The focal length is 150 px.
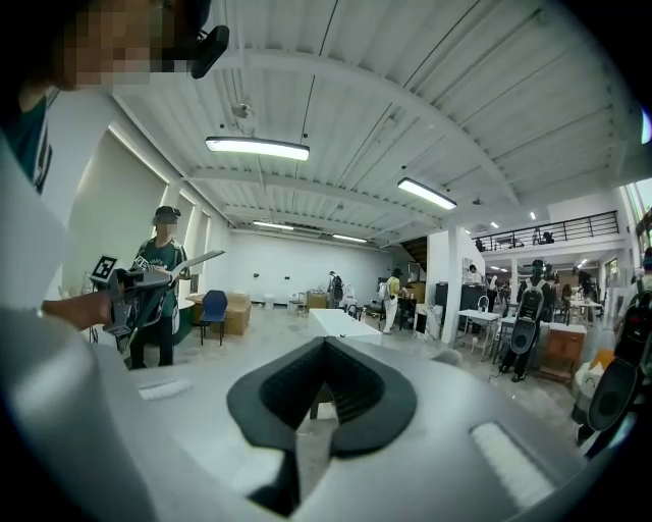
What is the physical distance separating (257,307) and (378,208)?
4.417 m

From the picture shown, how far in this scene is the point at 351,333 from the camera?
6.092ft

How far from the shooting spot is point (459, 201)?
2315 millimetres

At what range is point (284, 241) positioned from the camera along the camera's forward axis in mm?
5047

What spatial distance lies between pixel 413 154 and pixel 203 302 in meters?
3.797

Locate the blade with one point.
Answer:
(197, 260)

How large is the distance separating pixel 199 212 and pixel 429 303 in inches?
240.61

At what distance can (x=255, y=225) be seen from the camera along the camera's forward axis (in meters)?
4.816

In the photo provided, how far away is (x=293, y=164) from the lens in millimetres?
2080

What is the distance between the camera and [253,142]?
1.233 m

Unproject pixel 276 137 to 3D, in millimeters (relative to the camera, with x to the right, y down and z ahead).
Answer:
(-609, -1471, 1521)

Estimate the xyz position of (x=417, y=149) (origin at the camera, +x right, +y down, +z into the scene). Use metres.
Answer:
(1.083, -1.327, 1.470)

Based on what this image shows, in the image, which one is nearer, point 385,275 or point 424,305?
point 424,305

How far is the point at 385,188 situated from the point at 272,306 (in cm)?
450.7

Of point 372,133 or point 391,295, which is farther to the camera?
point 391,295

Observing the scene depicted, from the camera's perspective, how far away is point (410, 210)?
304.5cm

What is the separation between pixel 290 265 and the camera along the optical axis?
504.3cm

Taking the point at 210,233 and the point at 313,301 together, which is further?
the point at 313,301
